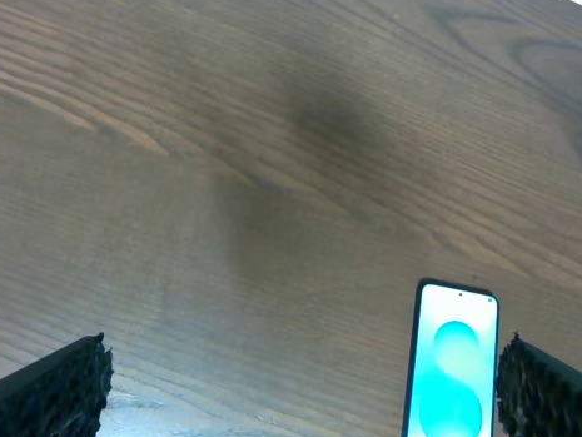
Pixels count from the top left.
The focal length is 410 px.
Measured against the claw, the phone lies right.
